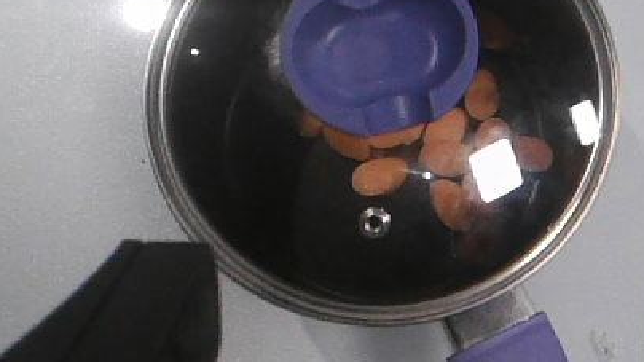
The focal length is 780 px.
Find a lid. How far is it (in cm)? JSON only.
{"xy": [383, 86], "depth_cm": 23.6}
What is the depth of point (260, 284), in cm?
26.9
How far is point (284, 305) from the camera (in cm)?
26.7
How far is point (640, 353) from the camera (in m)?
0.35
